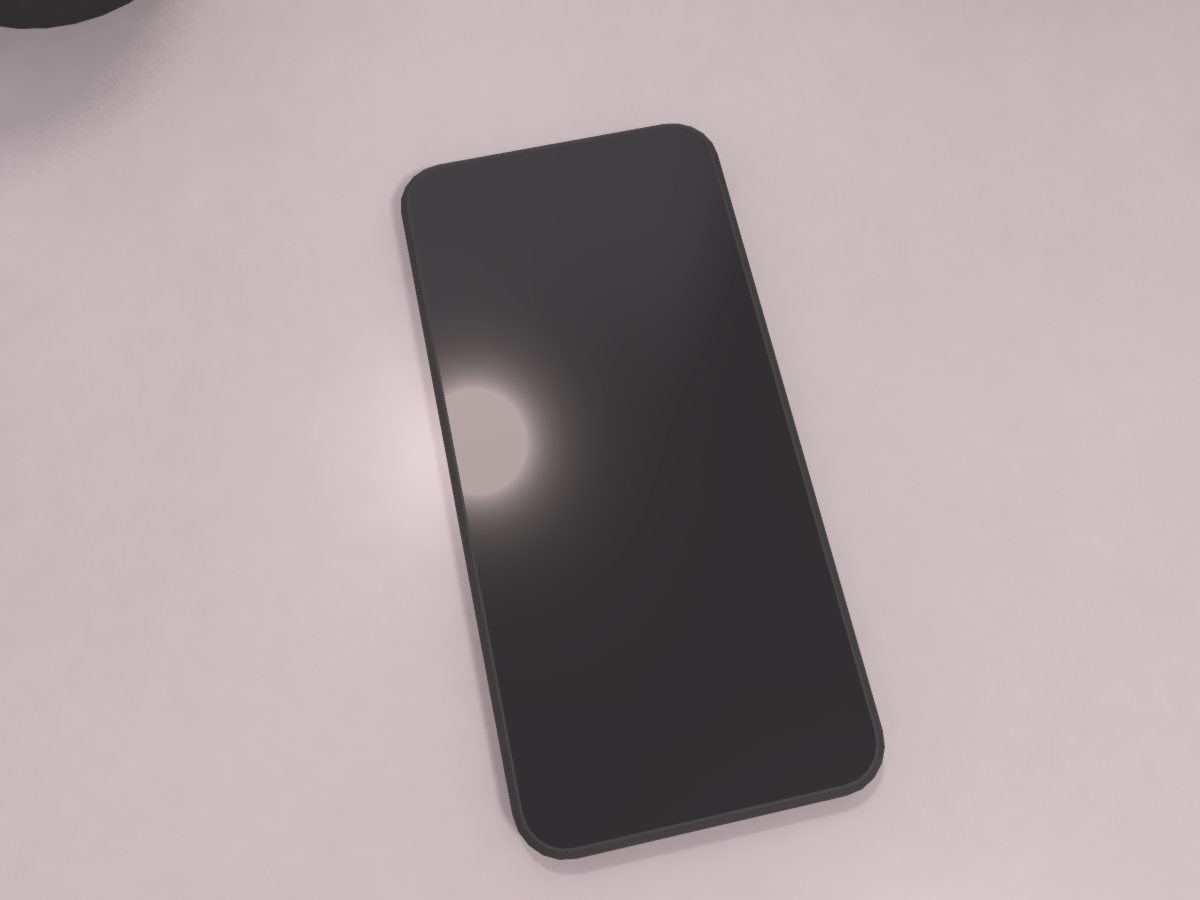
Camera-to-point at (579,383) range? 223mm.
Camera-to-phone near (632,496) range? 216mm.
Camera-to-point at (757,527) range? 215mm.
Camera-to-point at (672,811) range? 198mm.
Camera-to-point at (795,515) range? 215mm.
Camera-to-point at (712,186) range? 237mm.
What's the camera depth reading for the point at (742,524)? The camera is 215mm from the point at (742,524).
